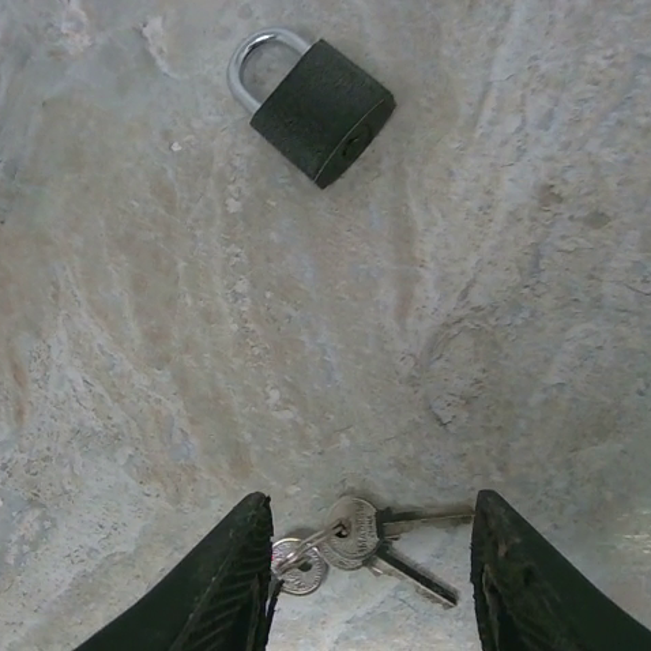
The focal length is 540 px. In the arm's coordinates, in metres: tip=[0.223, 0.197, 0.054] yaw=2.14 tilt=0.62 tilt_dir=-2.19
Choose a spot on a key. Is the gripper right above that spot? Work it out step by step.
Key: at (356, 533)
Spot straight below the gripper: (417, 479)
Gap right in the picture ≈ -0.016 m
Gap up in the picture ≈ -0.014 m
Picture right, in the arm's axes = (cos(yaw), sin(yaw)) = (cos(2.14), sin(2.14)) = (-0.539, 0.842)
Picture up, in the arm's axes = (-sin(yaw), cos(yaw)) = (-0.842, -0.539)
Move = gap right × picture right + gap up × picture up = -0.016 × (-0.539, 0.842) + (-0.014) × (-0.842, -0.539) = (0.020, -0.006) m
New position = tip + move = (0.223, 0.197) + (0.020, -0.006) = (0.243, 0.191) m
Distance to move = √(0.020² + (-0.006)²) = 0.021 m
Lined up (within 0.02 m)? 0.021 ≥ 0.02, so no
